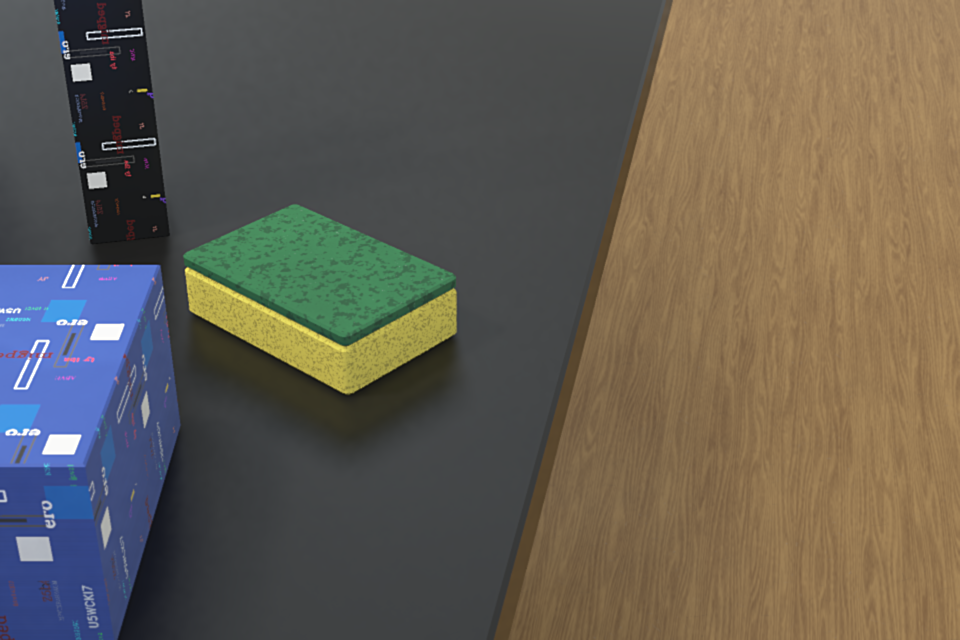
The sponge at (x=322, y=296) is how far from the camera? Roughly is fine. Write numbers in words.
sixty-two centimetres
From the camera, how far is the point at (x=142, y=277)? Roughly is fine. Write numbers in words.
fifty-five centimetres
For this photo, is the point at (x=795, y=554) or the point at (x=695, y=354) closer to the camera?
the point at (x=795, y=554)
From where this photo was taken, how far away is the point at (x=940, y=354)? Roughly is fine. Write numbers in words.
one hundred eighty-four centimetres
Which is closer to the camera if you compare the point at (x=137, y=112) and the point at (x=945, y=303)?
the point at (x=137, y=112)
